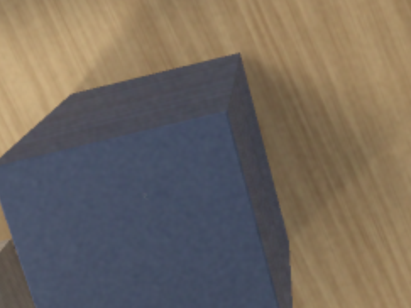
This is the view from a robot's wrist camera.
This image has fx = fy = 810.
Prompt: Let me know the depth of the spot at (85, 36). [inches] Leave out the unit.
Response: 9.6

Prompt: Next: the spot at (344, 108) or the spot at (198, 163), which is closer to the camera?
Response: spot at (198, 163)

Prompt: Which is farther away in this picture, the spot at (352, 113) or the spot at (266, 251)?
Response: spot at (352, 113)

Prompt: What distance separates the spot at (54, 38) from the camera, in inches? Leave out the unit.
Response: 9.7

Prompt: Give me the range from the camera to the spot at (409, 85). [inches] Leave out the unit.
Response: 9.5

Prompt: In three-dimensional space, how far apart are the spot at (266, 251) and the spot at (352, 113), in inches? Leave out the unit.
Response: 3.0

